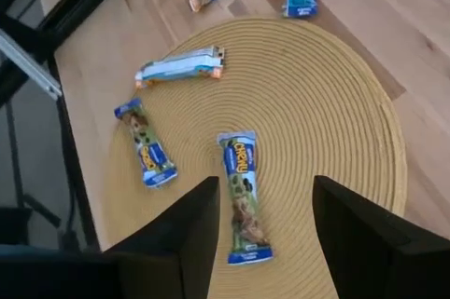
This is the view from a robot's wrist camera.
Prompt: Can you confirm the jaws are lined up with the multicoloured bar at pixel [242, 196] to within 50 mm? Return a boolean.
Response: False

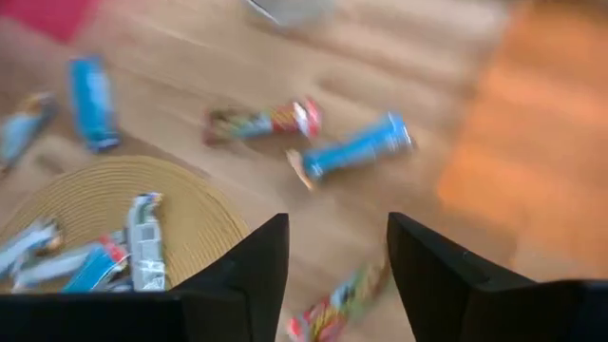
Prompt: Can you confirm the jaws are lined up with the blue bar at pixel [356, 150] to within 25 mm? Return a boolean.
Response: False

